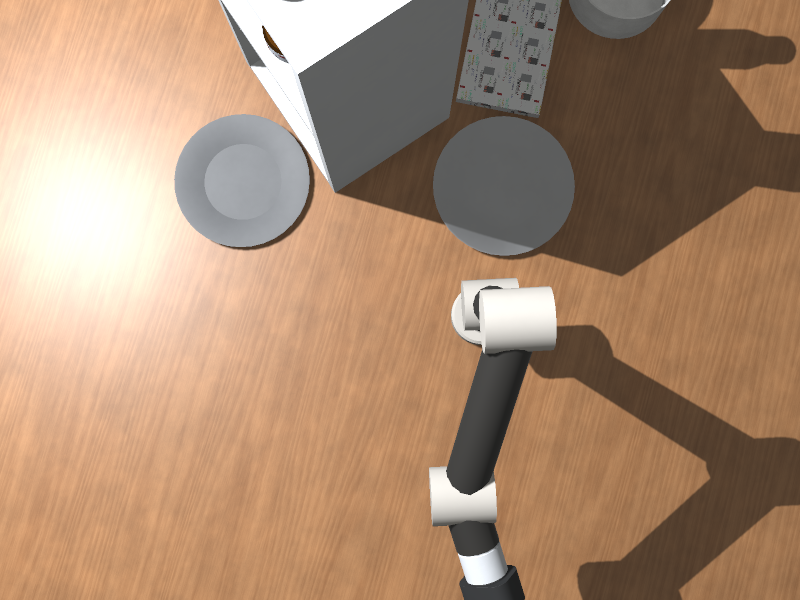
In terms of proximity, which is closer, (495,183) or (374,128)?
(374,128)

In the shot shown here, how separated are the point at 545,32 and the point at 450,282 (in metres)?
0.448

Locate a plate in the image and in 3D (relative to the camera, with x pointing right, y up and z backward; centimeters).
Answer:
[503,185], at (17.2, 19.0, -169.6)

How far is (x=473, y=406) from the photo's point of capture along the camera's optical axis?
1201 millimetres

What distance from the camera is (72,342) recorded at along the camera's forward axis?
5.493 ft

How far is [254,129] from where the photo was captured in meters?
1.699

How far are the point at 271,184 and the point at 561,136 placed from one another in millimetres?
491

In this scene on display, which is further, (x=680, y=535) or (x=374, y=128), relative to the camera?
(x=680, y=535)

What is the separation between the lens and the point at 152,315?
1679mm

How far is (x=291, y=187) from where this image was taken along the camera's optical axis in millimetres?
1690

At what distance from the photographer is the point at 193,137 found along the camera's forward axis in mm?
1693

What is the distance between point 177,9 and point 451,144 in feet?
1.710

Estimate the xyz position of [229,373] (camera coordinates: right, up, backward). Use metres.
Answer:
(-0.279, -0.120, -1.669)

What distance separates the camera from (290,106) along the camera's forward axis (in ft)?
5.570

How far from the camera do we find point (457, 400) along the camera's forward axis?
166.4cm

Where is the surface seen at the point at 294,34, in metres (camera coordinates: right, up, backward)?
(-0.113, 0.285, -1.094)

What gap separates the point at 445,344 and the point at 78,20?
0.828 meters
